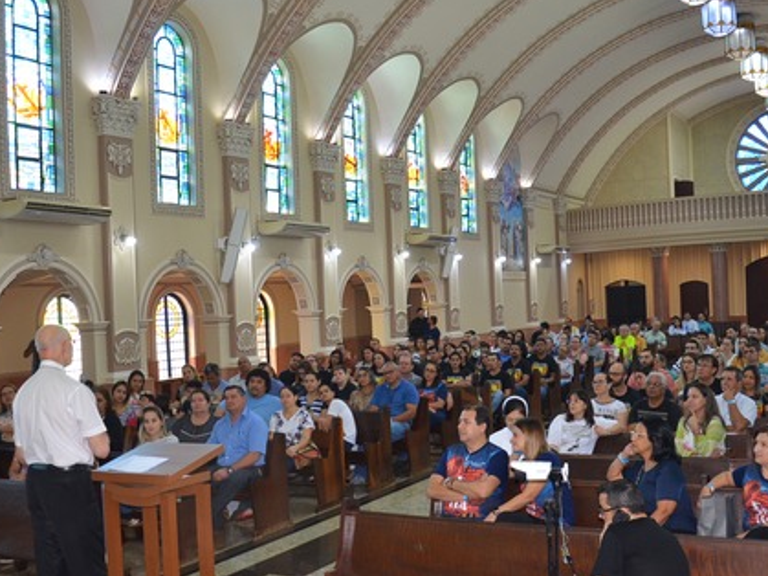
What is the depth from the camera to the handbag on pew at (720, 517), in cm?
587.5
